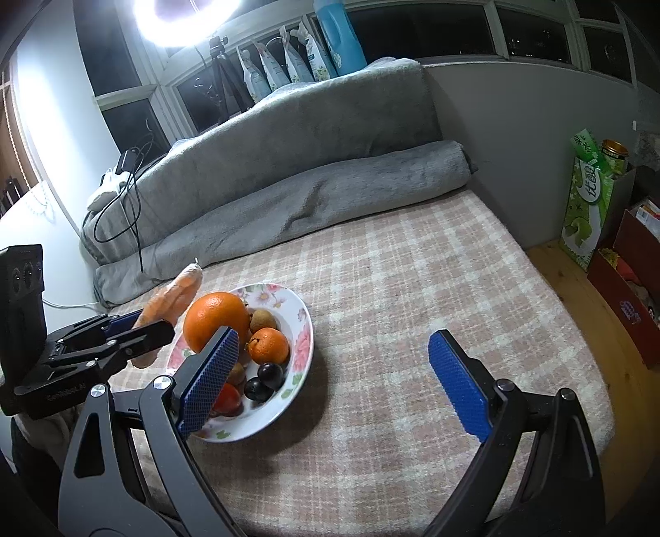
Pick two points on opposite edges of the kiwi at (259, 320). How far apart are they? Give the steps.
True size ≈ 2.5 cm
Edge pixels: (250, 322), (275, 317)
Apparent size = √((275 − 250)² + (322 − 317)²) = 25 px
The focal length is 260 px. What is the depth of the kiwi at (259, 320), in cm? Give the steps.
Distance from the camera = focal length × true size ÷ apparent size = 260 × 2.5 ÷ 25 = 26.0 cm
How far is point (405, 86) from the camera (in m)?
0.283
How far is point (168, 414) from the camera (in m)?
0.054
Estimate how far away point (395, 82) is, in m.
0.280
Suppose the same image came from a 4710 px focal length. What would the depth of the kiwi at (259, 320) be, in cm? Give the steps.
Distance from the camera = focal length × true size ÷ apparent size = 4710 × 2.5 ÷ 25 = 471.0 cm
